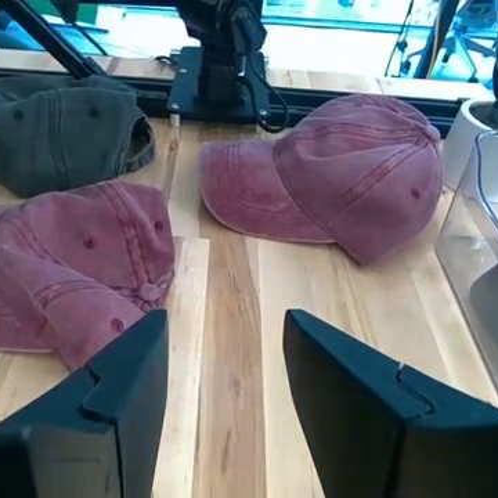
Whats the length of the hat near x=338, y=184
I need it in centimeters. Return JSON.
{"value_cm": 22.2}
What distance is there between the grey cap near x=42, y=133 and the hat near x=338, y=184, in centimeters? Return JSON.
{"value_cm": 28.2}
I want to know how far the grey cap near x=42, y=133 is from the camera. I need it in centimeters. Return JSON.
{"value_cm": 43.1}
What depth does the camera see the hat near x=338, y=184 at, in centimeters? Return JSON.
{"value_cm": 39.7}
